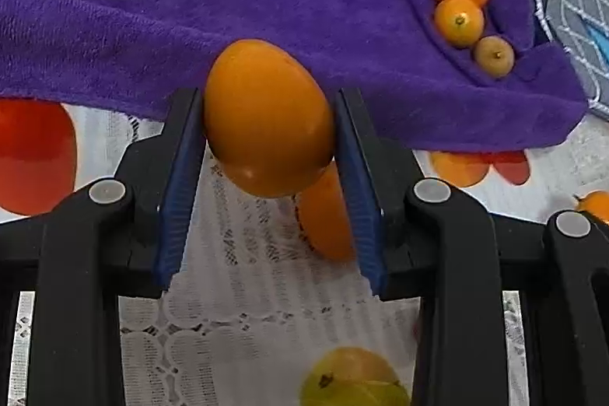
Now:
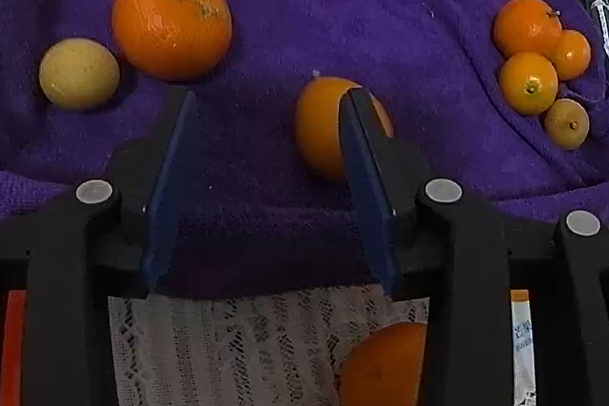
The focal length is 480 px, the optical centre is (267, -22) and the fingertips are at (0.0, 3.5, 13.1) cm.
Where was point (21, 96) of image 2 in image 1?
out of view
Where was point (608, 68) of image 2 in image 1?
[539, 29]
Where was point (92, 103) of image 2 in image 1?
out of view
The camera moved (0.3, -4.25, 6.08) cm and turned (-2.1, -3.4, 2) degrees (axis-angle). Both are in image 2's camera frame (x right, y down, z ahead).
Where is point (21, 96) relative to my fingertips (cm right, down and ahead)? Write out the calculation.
Match in image 1: out of view, so can't triangulate
Depth by eye ≈ 12.8 cm
Right of the camera ≈ -7.4 cm
Down from the camera ≈ 3.6 cm
From the fingertips = (right, down, depth) - fingertips = (-7.4, 3.6, 12.8) - (0.0, 3.5, 13.1) = (-7.4, 0.1, -0.3) cm
Between the fingers? no
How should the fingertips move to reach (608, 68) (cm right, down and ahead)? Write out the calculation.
Match in image 1: (539, 29)
Lens distortion: too large to triangulate
Depth by eye ≈ 24.1 cm
Right of the camera ≈ 21.4 cm
Down from the camera ≈ 5.7 cm
From the fingertips = (right, down, depth) - fingertips = (21.4, 5.7, 24.1) - (0.0, 3.5, 13.1) = (21.4, 2.2, 11.0) cm
Between the fingers? no
